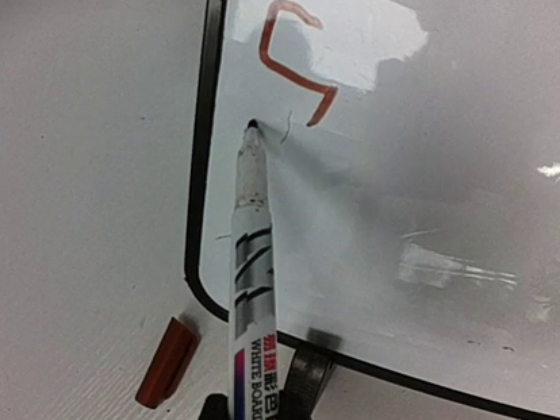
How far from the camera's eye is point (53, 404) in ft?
0.647

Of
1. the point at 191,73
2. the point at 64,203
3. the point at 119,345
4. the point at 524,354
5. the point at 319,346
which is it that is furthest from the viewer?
the point at 191,73

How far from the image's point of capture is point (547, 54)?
0.334 ft

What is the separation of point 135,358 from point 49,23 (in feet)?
0.817

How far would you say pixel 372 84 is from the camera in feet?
0.404

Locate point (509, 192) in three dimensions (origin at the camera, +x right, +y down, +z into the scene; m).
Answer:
(0.065, -0.004, 0.122)

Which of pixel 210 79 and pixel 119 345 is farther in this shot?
pixel 119 345

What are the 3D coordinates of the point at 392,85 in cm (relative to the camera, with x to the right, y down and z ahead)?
(3.1, -3.4, 12.1)

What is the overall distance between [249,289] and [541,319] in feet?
0.310

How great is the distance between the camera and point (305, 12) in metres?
0.120

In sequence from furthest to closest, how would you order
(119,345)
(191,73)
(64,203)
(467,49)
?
1. (191,73)
2. (64,203)
3. (119,345)
4. (467,49)

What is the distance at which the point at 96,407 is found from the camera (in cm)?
19.6

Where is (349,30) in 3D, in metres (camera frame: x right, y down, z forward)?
(0.019, -0.048, 0.118)

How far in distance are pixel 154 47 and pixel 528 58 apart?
8.96 inches

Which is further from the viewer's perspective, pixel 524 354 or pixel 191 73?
pixel 191 73

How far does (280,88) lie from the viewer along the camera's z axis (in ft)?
0.438

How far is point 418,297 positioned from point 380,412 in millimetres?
67

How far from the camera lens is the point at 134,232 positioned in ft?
0.742

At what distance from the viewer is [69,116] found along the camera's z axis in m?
0.259

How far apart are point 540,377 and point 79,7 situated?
1.156 feet

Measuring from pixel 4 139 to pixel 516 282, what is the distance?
0.288 metres

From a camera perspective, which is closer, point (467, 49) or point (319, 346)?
point (467, 49)

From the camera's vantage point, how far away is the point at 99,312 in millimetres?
213
